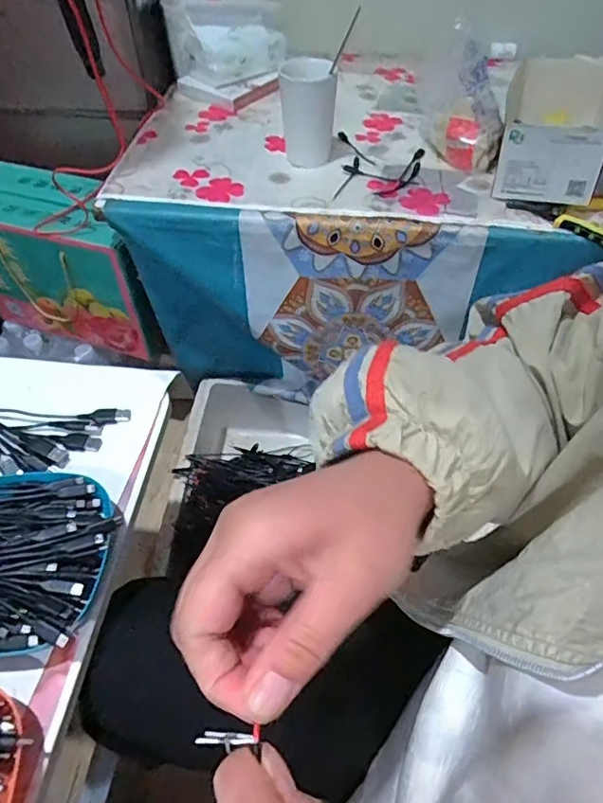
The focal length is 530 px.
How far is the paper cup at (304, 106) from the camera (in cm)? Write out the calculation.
Opposite edges: (307, 56), (307, 168)
Real span ≈ 15.8 cm
Apparent span = 168 − 56 = 112 px
Distance = focal length × real span / apparent span = 530 × 15.8 / 112 = 74.8 cm
